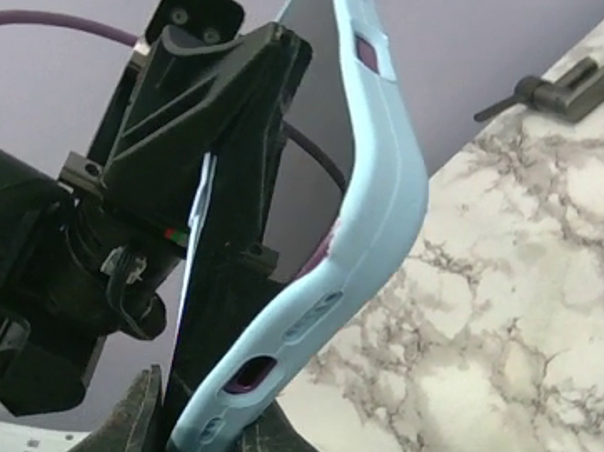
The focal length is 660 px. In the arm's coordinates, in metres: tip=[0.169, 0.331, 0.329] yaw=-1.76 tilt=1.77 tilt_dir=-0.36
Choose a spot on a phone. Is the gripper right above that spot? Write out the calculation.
Phone: pixel (339, 241)
Where the gripper would land: below the picture
Gap right in the picture: about 0.050 m
Gap up in the picture: about -0.023 m, after correcting for the viewing angle (in raw pixels, the point is above the landing spot)
Picture right, in the arm's axes = (cos(yaw), sin(yaw)) = (cos(-1.76), sin(-1.76)) = (-0.188, -0.982)
Picture up, in the arm's axes = (-sin(yaw), cos(yaw)) = (0.982, -0.188)
Move = gap right * picture right + gap up * picture up = 0.050 * (-0.188, -0.982) + (-0.023) * (0.982, -0.188) = (-0.032, -0.045) m
New position = tip + move = (0.169, 0.331) + (-0.032, -0.045) = (0.137, 0.286) m
Length of the move = sqrt((-0.032)^2 + (-0.045)^2) = 0.055 m
Lined up (within 0.02 m)? 0.055 >= 0.02, so no
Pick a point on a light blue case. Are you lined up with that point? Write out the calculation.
Light blue case: pixel (384, 204)
Where the gripper would land: below the picture
Gap right in the picture: about 0.058 m
Gap up in the picture: about -0.020 m, after correcting for the viewing angle (in raw pixels, the point is above the landing spot)
Picture right, in the arm's axes = (cos(yaw), sin(yaw)) = (cos(-1.76), sin(-1.76)) = (-0.188, -0.982)
Picture up, in the arm's axes = (-sin(yaw), cos(yaw)) = (0.982, -0.188)
Move = gap right * picture right + gap up * picture up = 0.058 * (-0.188, -0.982) + (-0.020) * (0.982, -0.188) = (-0.031, -0.053) m
New position = tip + move = (0.169, 0.331) + (-0.031, -0.053) = (0.138, 0.278) m
Length of the move = sqrt((-0.031)^2 + (-0.053)^2) = 0.061 m
Lined up (within 0.02 m)? 0.061 >= 0.02, so no
